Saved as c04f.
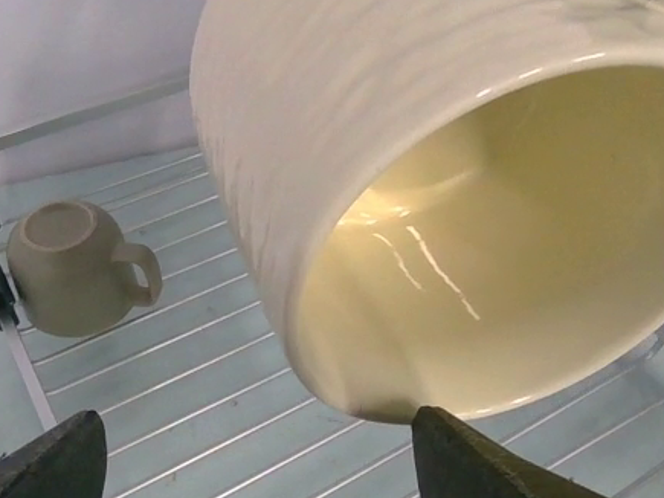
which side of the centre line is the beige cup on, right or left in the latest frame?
left
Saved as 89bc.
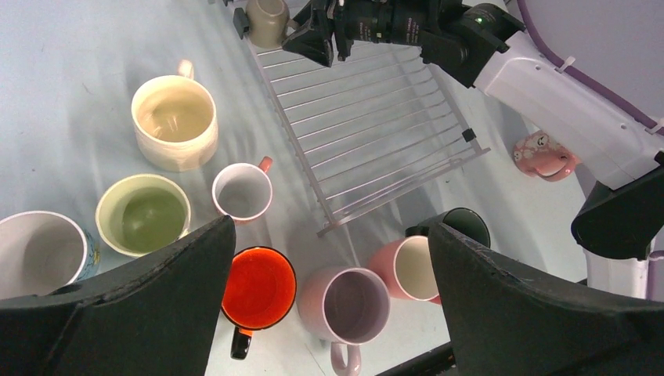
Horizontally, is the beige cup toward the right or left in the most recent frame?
left
